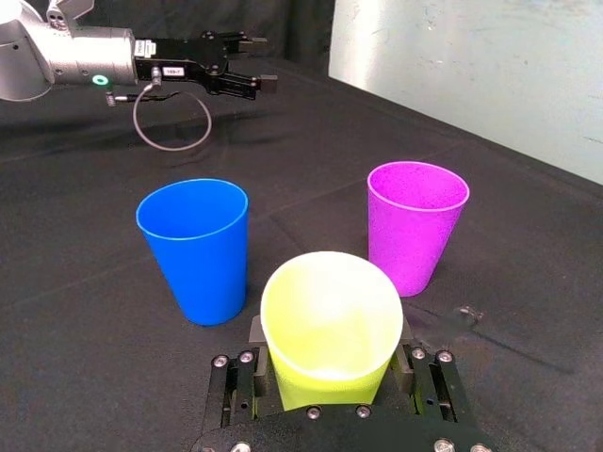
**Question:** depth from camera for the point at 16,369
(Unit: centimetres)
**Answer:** 22.0cm from the camera.

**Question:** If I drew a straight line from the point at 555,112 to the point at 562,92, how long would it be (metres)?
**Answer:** ~0.034m

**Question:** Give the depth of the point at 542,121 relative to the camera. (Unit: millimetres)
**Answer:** About 679mm.

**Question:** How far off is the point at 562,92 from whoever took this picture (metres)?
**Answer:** Somewhere near 0.636m.

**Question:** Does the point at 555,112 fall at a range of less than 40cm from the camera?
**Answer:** no

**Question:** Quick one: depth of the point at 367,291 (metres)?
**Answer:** It's roughly 0.175m from the lens.

